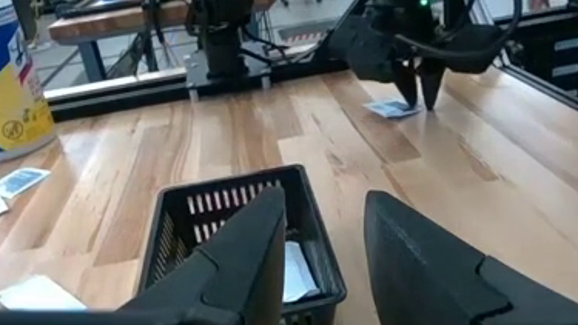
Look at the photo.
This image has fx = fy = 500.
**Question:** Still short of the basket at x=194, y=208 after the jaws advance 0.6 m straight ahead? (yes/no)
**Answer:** no

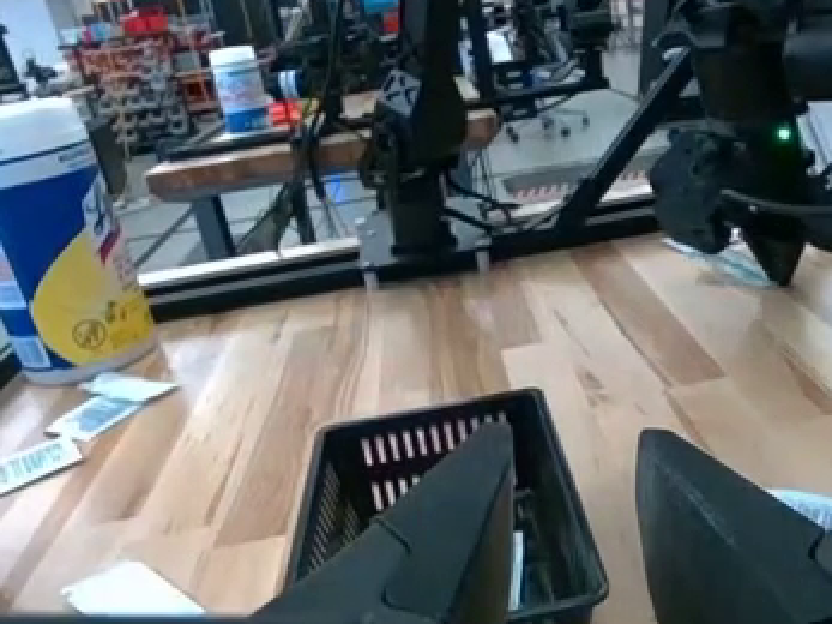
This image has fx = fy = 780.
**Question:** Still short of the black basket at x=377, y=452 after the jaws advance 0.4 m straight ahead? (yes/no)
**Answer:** no

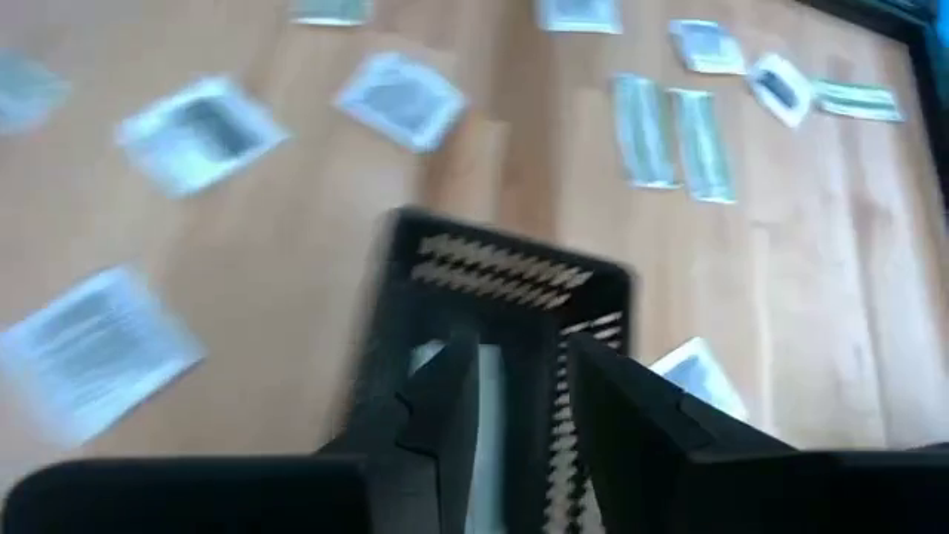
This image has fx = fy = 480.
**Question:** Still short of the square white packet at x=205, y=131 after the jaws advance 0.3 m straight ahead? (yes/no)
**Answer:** no

